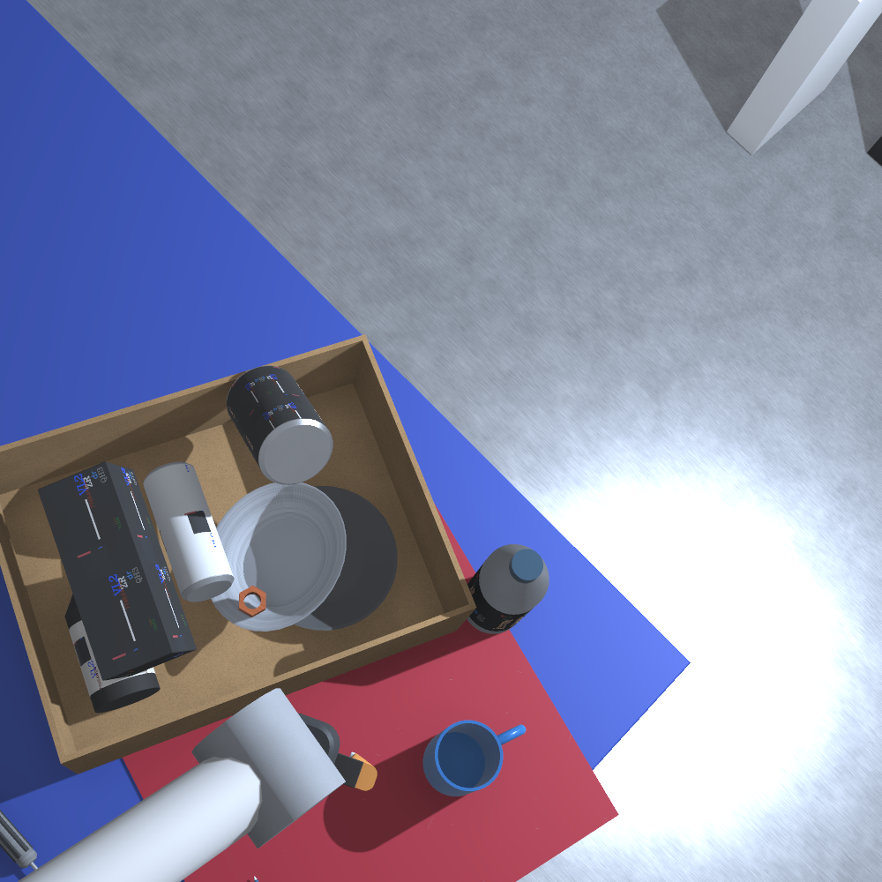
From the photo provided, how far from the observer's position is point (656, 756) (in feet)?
6.664

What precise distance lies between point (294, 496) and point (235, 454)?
0.106 metres

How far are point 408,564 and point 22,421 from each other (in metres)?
0.434

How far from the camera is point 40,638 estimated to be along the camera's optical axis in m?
1.215

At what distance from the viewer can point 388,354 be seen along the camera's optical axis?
219.5cm

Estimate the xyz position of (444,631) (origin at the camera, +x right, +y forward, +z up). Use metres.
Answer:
(0.003, 1.261, -0.193)

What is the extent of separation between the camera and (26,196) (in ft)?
4.562

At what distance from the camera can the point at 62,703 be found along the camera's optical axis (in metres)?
1.214

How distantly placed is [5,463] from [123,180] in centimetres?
38.9

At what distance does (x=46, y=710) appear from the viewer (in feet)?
3.603

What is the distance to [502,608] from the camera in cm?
119.2

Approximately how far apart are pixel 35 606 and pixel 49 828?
215 millimetres

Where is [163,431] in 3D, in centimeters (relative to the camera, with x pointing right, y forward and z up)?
(-28.7, 128.4, 1.0)

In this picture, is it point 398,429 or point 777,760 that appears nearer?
point 398,429

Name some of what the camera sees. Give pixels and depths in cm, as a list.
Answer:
- bottle (507, 587): 117.4 cm
- plate (280, 554): 124.6 cm

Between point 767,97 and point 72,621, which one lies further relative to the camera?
point 767,97

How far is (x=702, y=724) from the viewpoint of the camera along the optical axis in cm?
206.0

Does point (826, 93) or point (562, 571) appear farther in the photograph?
point (826, 93)
